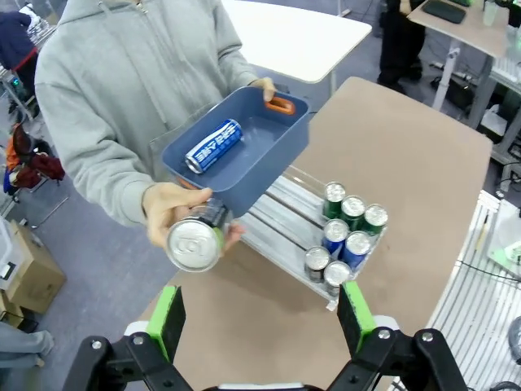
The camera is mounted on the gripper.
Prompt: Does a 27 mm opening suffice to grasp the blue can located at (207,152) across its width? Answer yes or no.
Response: No

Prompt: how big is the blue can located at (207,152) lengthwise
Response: ~142 mm

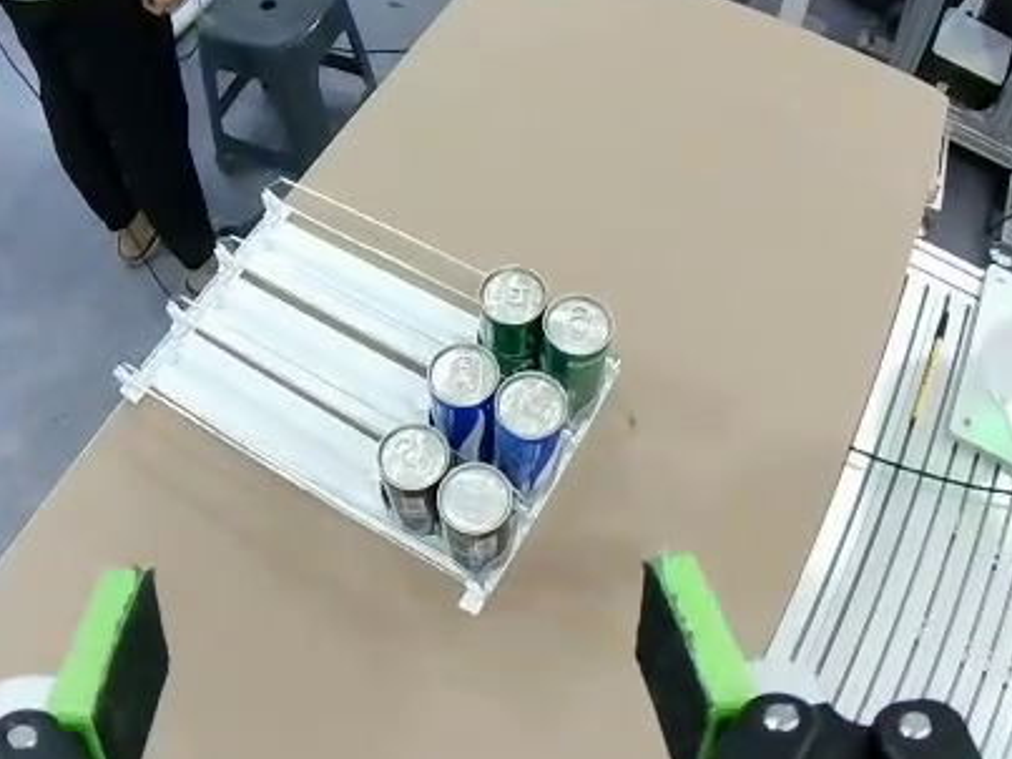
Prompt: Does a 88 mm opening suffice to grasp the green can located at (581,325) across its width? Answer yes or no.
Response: Yes

